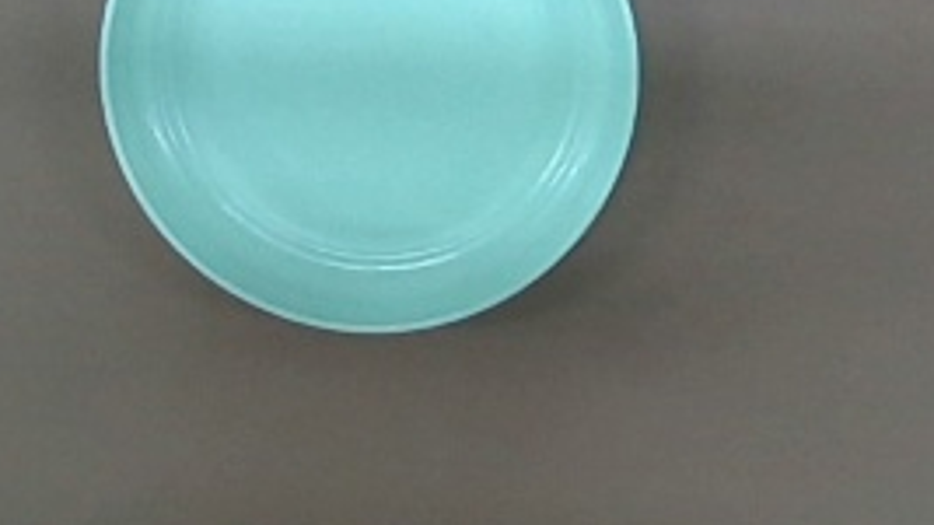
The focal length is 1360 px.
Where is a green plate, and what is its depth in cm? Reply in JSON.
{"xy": [365, 71], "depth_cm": 52.0}
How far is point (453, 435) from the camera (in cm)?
55.6
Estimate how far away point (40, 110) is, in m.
0.53
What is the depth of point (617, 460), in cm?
55.8
